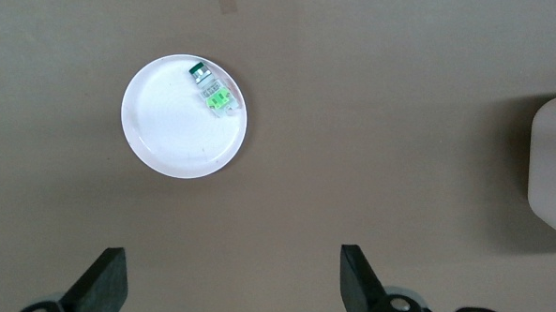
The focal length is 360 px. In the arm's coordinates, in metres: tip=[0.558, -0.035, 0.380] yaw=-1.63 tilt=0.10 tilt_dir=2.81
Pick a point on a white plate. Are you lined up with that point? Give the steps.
White plate: at (173, 131)
Where the gripper would land: (259, 108)
Gap right in the picture: about -0.131 m
Gap up in the picture: about -0.033 m
Picture right, in the arm's axes = (cos(yaw), sin(yaw)) = (cos(-1.63), sin(-1.63)) = (-0.059, -0.998)
Picture up, in the arm's axes = (-sin(yaw), cos(yaw)) = (0.998, -0.059)
Move = gap right * picture right + gap up * picture up = -0.131 * (-0.059, -0.998) + (-0.033) * (0.998, -0.059) = (-0.025, 0.133) m
New position = tip + move = (0.558, -0.035) + (-0.025, 0.133) = (0.533, 0.098) m
Length of the move = sqrt((-0.025)^2 + 0.133^2) = 0.135 m
Lined up (within 0.02 m)? 0.135 >= 0.02, so no
